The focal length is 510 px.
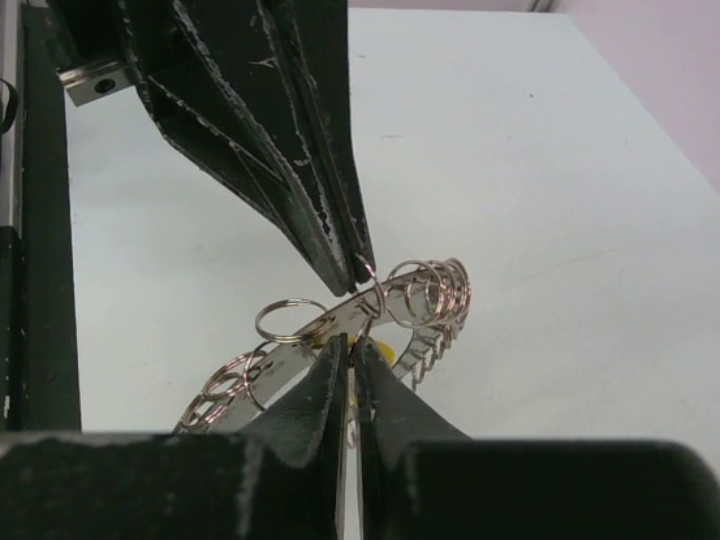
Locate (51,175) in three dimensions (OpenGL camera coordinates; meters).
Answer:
(-0.271, 0.083, -0.443)

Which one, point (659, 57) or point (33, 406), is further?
point (659, 57)

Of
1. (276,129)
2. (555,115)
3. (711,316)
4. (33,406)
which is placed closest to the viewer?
(276,129)

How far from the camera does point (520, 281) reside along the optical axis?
48.2cm

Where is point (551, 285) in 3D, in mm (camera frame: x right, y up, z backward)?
(183, -15, -487)

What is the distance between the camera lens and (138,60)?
145 millimetres

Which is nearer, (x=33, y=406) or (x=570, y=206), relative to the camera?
(x=33, y=406)

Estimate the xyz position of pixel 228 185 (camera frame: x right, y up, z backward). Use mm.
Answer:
(-44, 28, -171)

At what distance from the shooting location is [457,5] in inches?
30.86

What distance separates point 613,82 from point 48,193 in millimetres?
706

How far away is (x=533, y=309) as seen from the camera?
0.466 metres

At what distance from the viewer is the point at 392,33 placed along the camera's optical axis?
673mm

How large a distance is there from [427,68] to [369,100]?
11.2cm

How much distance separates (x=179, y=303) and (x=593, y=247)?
40.7 centimetres

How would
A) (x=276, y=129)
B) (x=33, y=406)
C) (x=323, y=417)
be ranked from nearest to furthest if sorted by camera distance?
1. (x=323, y=417)
2. (x=276, y=129)
3. (x=33, y=406)

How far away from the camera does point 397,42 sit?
664 mm

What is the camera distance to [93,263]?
40.1cm

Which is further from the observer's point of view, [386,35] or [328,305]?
[386,35]

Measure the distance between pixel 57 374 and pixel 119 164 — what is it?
0.204m

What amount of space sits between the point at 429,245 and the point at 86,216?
301 millimetres

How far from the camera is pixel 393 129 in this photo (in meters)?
0.567

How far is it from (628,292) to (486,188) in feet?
0.576

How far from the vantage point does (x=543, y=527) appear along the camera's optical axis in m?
0.030
